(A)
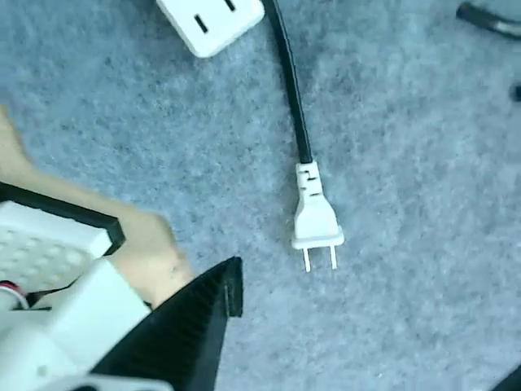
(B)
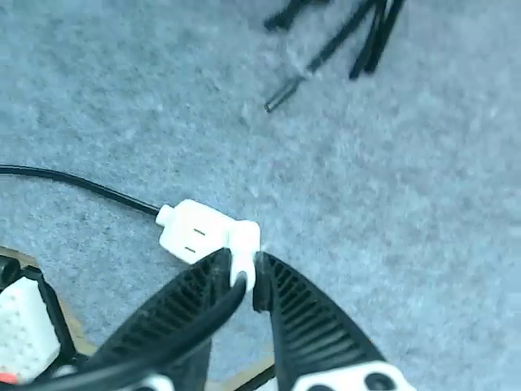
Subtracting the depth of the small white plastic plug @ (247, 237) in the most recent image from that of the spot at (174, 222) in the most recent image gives 5.2 cm.
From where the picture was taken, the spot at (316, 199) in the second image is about 21.0 cm away.
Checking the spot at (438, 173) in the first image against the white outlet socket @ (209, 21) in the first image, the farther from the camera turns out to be the spot at (438, 173) in the first image.
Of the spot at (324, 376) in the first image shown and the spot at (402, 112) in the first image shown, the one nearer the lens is the spot at (402, 112) in the first image shown.
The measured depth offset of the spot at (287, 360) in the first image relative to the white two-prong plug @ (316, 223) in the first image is 4.5 cm.
